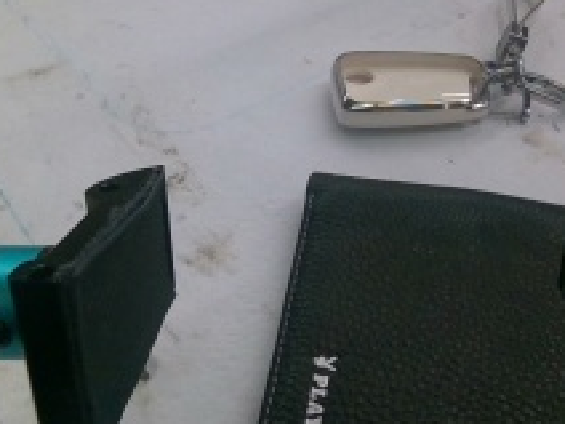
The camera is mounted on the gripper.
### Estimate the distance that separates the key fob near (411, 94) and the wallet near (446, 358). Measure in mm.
117 mm

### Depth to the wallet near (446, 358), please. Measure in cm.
15.8 cm

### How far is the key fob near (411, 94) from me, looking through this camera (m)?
0.234 m

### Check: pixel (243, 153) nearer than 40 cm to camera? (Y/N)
Y

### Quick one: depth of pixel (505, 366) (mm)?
155 mm

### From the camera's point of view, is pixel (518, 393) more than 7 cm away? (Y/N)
Y

